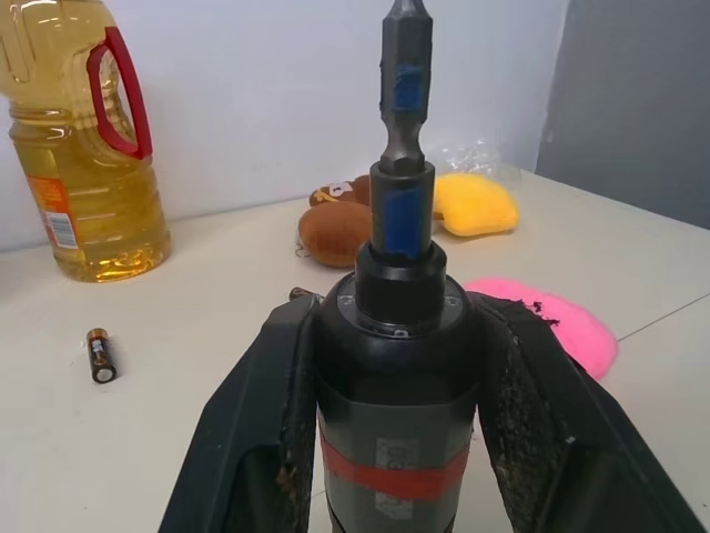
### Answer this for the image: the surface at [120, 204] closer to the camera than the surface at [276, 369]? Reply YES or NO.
NO.

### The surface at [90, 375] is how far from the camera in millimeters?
281 millimetres.

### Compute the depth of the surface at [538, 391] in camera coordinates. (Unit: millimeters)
63 millimetres.

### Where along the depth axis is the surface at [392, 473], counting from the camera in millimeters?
84 millimetres.

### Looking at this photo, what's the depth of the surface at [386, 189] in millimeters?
73 millimetres.

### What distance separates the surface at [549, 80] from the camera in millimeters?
688 millimetres.

